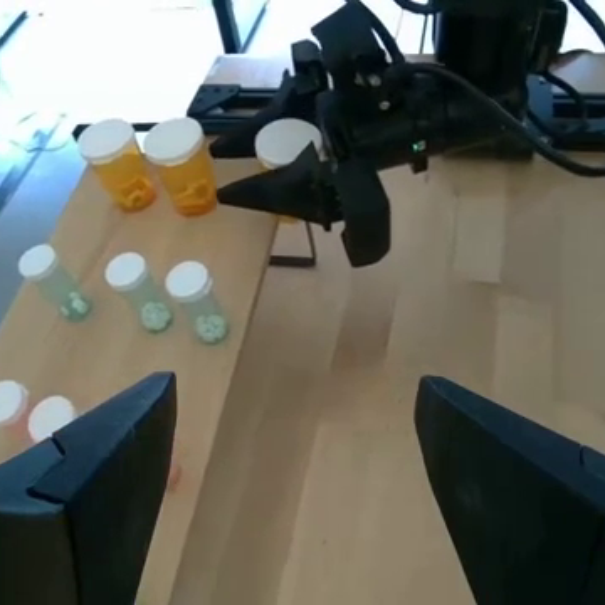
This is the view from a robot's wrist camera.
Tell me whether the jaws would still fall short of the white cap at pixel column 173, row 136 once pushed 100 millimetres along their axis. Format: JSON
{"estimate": true}
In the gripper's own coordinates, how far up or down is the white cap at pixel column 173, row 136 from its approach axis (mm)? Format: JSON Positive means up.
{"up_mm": 36}
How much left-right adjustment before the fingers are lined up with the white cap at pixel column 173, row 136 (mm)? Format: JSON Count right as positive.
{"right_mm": -69}
